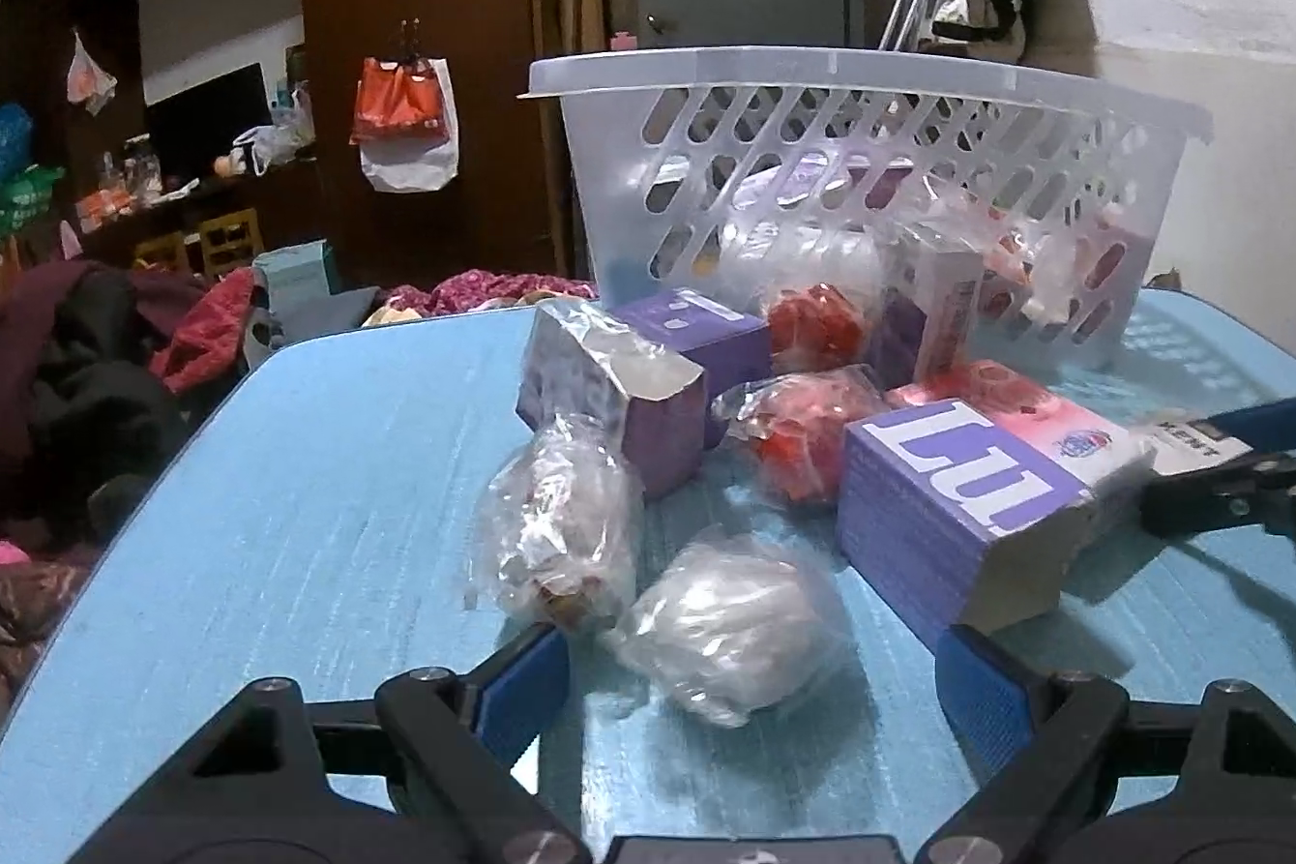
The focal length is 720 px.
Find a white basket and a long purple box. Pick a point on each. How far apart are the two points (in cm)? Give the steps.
White basket: pixel (666, 130), depth ≈ 24.2 cm
Long purple box: pixel (957, 519), depth ≈ 14.5 cm
Offset across the image ≈ 15.4 cm
Depth offset = 24.2 - 14.5 = 9.7 cm
Distance = √(offset across the image² + depth offset²) = √(15.4² + 9.7²) = 18.2 cm
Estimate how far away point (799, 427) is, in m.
0.20
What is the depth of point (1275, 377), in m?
0.31
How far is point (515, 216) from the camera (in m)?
2.13
